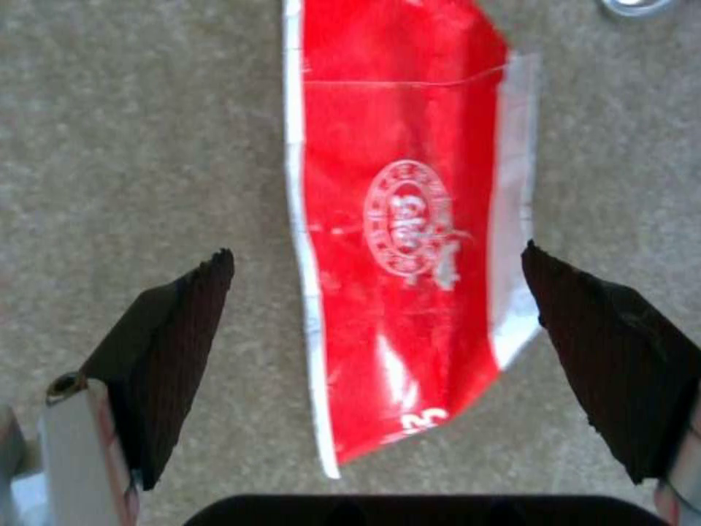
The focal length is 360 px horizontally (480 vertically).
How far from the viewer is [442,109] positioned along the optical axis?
15.6cm

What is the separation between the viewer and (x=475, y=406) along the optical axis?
7.95 inches

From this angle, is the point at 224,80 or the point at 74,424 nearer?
the point at 74,424

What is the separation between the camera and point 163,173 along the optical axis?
0.149 metres

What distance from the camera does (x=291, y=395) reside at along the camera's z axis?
0.168m

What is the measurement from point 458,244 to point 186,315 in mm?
113

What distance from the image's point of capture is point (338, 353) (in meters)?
0.161

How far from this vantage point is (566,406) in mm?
220

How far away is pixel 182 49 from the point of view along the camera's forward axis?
0.150 m

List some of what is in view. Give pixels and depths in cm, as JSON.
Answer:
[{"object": "flattened red cup", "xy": [405, 234], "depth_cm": 15.7}]

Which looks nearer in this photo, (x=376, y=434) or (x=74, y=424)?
(x=74, y=424)

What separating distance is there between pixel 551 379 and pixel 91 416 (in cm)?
23.1

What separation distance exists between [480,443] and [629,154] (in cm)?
17.0

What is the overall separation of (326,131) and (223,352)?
0.086m

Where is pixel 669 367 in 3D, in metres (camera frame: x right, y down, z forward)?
(0.065, 0.016, 0.073)

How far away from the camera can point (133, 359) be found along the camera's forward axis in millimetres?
71

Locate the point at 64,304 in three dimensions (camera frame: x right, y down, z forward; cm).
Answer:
(-11.5, 1.2, 14.1)
